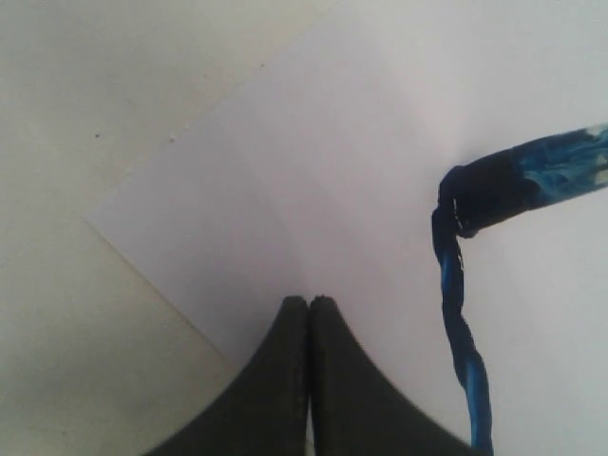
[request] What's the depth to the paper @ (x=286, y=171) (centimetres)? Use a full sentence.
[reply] From the lens, the paper @ (x=286, y=171) is about 13.0 centimetres away.
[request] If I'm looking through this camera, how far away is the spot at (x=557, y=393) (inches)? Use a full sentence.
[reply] The estimated depth of the spot at (x=557, y=393) from the camera is 6.8 inches.
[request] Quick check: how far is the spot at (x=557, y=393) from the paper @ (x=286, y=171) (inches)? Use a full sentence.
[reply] Between the spot at (x=557, y=393) and the paper @ (x=286, y=171), the distance is 5.2 inches.
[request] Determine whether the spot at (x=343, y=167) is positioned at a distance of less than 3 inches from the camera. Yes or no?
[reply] No.
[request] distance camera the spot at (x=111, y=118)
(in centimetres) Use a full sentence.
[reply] Relative to the camera, the spot at (x=111, y=118) sits at a depth of 11.2 centimetres.
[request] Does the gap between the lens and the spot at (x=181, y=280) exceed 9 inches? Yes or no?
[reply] No.
